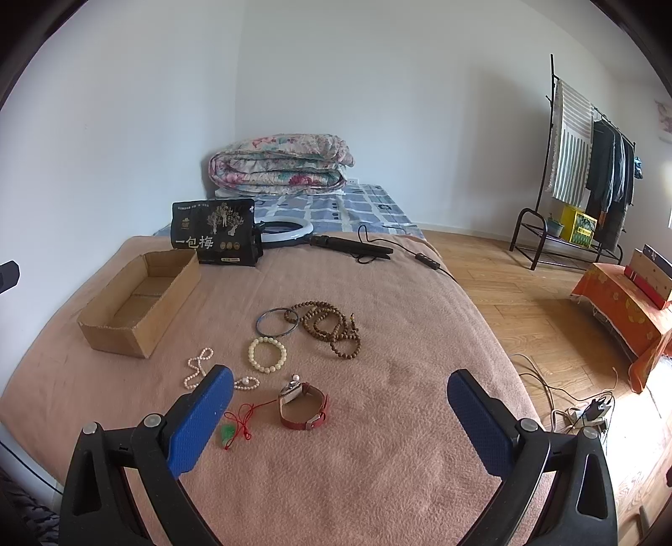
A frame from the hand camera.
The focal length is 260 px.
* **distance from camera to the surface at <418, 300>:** 47.6 centimetres
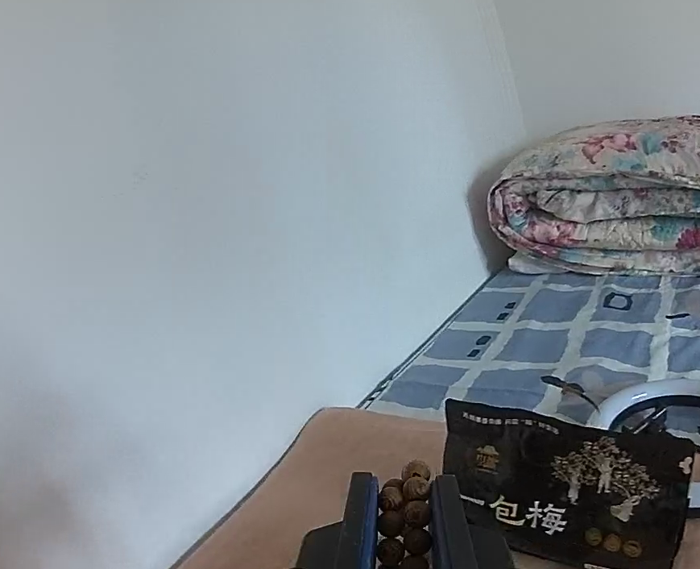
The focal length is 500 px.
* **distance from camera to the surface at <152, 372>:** 53.6 centimetres
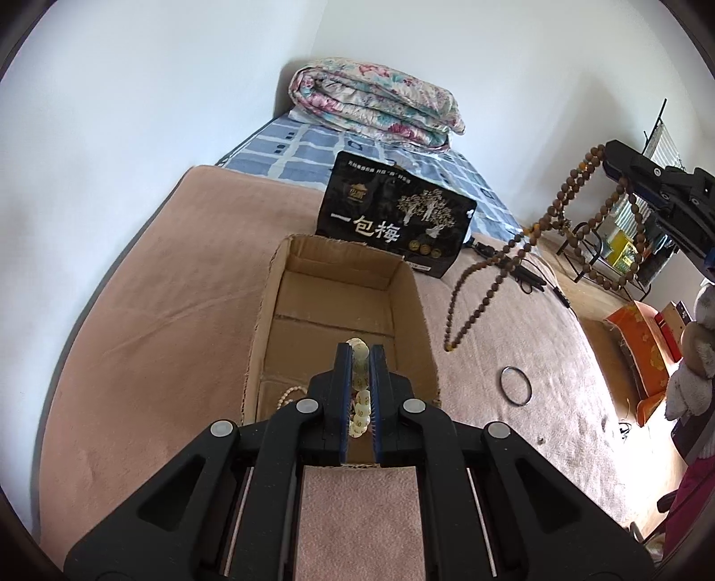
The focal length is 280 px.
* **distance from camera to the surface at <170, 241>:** 34.0 centimetres
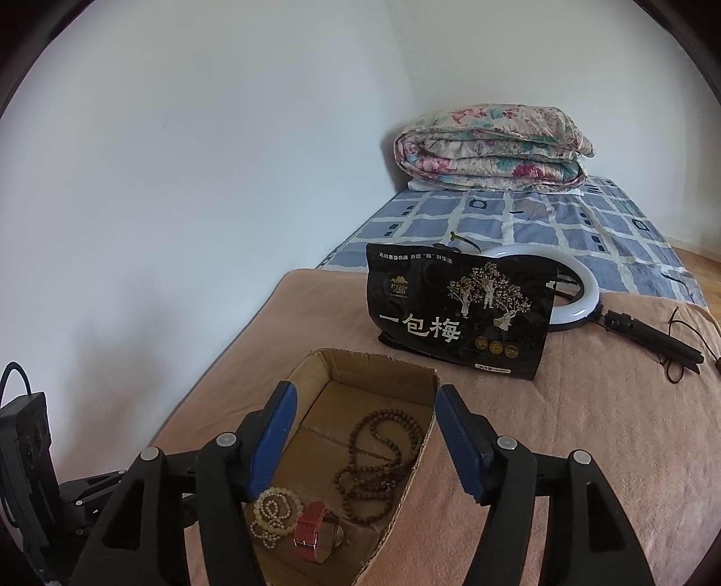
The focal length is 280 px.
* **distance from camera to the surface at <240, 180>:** 47.7 centimetres
